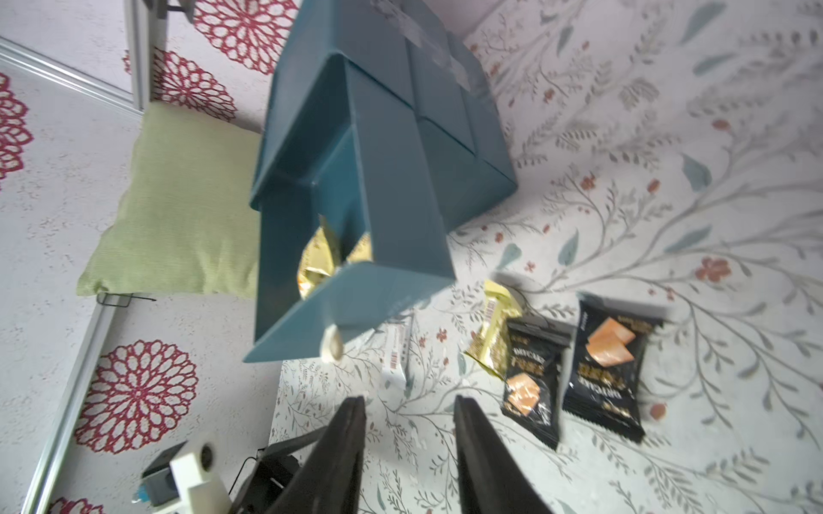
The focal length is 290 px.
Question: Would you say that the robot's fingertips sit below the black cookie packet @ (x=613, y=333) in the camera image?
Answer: Yes.

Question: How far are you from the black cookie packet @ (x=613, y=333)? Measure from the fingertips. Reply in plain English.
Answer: From the end effector fingertips to the black cookie packet @ (x=613, y=333) it is 7.4 inches.

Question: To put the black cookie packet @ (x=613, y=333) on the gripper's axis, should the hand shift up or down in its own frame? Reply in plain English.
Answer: For pointing at the black cookie packet @ (x=613, y=333), the required vertical shift in the gripper's own frame is down.

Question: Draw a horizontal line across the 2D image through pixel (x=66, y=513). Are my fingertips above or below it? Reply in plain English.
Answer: In the 2D image, the fingertips are above pixel (x=66, y=513).

